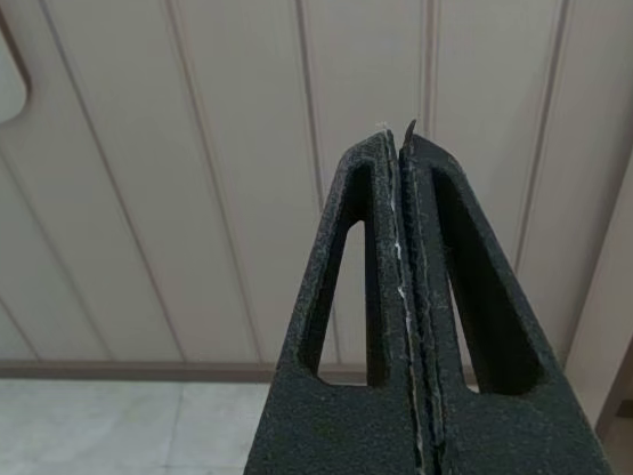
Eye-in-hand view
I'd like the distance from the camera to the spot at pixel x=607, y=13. The camera's distance to the spot at pixel x=607, y=13 comes out to 62.2 cm.
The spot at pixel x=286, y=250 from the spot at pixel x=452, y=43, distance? A string stretched from the spot at pixel x=286, y=250 to the spot at pixel x=452, y=43 would measure 34.0 cm.
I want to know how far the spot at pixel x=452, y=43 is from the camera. Relative to the camera, the spot at pixel x=452, y=43 sits at a depth of 65.6 cm.
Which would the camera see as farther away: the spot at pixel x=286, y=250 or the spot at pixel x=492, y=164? Looking at the spot at pixel x=286, y=250 and the spot at pixel x=492, y=164, the one further back is the spot at pixel x=286, y=250.
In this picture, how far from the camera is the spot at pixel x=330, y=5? The distance from the camera to the spot at pixel x=330, y=5 is 63.2 cm.
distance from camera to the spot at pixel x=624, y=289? Looking through the camera, the spot at pixel x=624, y=289 is about 73.4 cm away.
